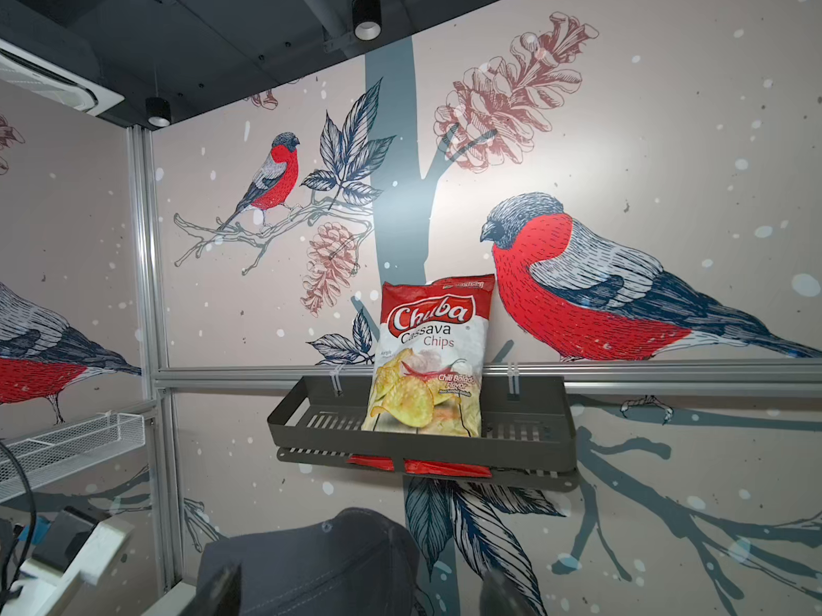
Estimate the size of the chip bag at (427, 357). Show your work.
Real size ~ 22.7 cm
Edges: (421, 433), (435, 281)
Size in pixels = sqrt((435 - 421)**2 + (433 - 281)**2) = 153 px
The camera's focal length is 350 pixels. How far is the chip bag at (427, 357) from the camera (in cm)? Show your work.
Depth = focal length * real size / size in pixels = 350 * 22.7 / 153 = 51.9 cm
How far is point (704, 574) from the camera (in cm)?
46.7
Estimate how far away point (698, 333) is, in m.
0.459
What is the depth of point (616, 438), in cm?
50.5
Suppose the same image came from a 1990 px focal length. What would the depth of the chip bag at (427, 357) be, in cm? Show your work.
Depth = focal length * real size / size in pixels = 1990 * 22.7 / 153 = 295.2 cm
